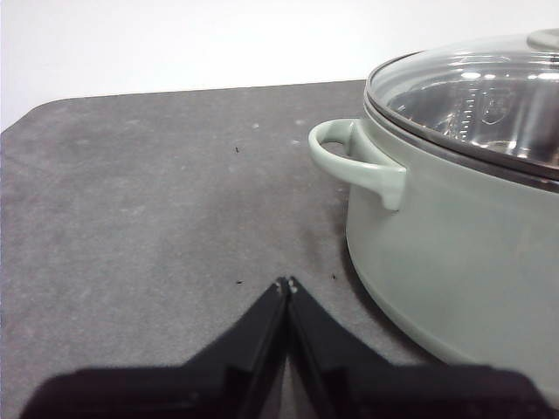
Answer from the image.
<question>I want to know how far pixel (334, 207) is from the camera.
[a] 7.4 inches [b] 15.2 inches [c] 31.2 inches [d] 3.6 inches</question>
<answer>b</answer>
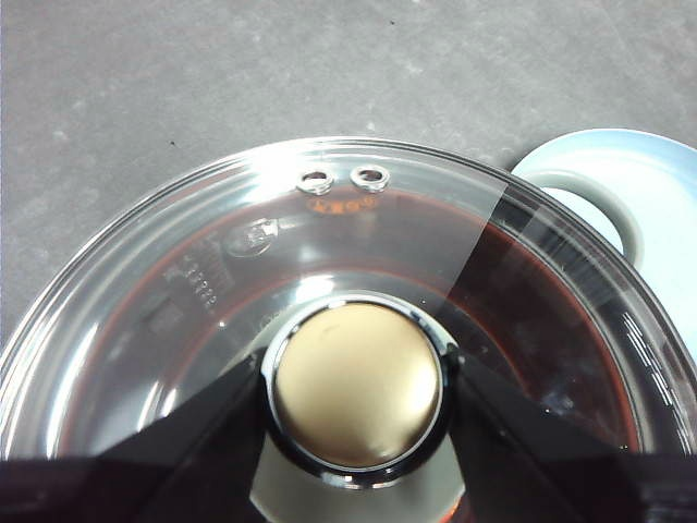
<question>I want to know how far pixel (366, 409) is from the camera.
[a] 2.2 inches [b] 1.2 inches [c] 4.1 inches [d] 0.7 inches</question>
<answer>c</answer>
